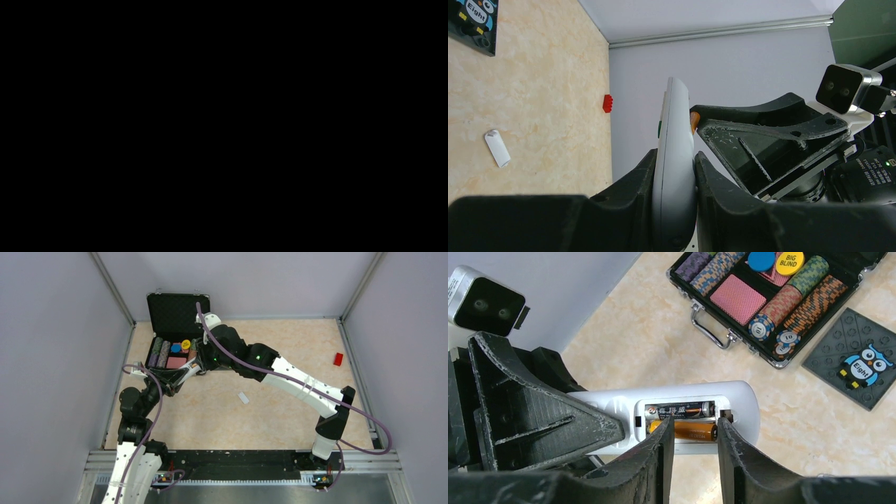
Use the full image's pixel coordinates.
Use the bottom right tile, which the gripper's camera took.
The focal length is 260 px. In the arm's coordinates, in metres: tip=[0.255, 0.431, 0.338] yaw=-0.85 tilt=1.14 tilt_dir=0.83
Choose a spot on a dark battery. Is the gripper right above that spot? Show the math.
Dark battery: pixel (681, 411)
Spot straight below the gripper: (697, 422)
Error right in the image ≈ -0.010 m
Error up in the image ≈ 0.006 m
Image right, in the arm's axes = (cos(yaw), sin(yaw)) = (cos(-0.85), sin(-0.85)) = (0.660, -0.751)
Image up, in the arm's axes = (-sin(yaw), cos(yaw)) = (0.751, 0.660)
Move = error right × image right + error up × image up = -0.010 × (0.660, -0.751) + 0.006 × (0.751, 0.660) = (-0.002, 0.011) m
Goal = tip + move = (0.255, 0.431) + (-0.002, 0.011) = (0.253, 0.442) m
Length of the move = √((-0.002)² + 0.011²) = 0.011 m
Lined up (within 0.02 m)? 0.011 < 0.02, so yes
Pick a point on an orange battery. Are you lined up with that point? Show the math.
Orange battery: pixel (692, 432)
Spot straight below the gripper: (697, 422)
Error right in the image ≈ -0.002 m
Error up in the image ≈ -0.006 m
Image right, in the arm's axes = (cos(yaw), sin(yaw)) = (cos(-0.85), sin(-0.85)) = (0.660, -0.751)
Image up, in the arm's axes = (-sin(yaw), cos(yaw)) = (0.751, 0.660)
Move = error right × image right + error up × image up = -0.002 × (0.660, -0.751) + (-0.006) × (0.751, 0.660) = (-0.006, -0.002) m
Goal = tip + move = (0.255, 0.431) + (-0.006, -0.002) = (0.249, 0.429) m
Length of the move = √((-0.006)² + (-0.002)²) = 0.006 m
Lined up (within 0.02 m)? 0.006 < 0.02, so yes
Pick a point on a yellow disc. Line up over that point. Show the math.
Yellow disc: pixel (790, 261)
Spot straight below the gripper: (697, 422)
Error right in the image ≈ 0.100 m
Error up in the image ≈ 0.313 m
Image right, in the arm's axes = (cos(yaw), sin(yaw)) = (cos(-0.85), sin(-0.85)) = (0.660, -0.751)
Image up, in the arm's axes = (-sin(yaw), cos(yaw)) = (0.751, 0.660)
Move = error right × image right + error up × image up = 0.100 × (0.660, -0.751) + 0.313 × (0.751, 0.660) = (0.301, 0.131) m
Goal = tip + move = (0.255, 0.431) + (0.301, 0.131) = (0.556, 0.562) m
Length of the move = √(0.301² + 0.131²) = 0.328 m
Lined up to begin with (within 0.02 m)? 0.328 ≥ 0.02, so no
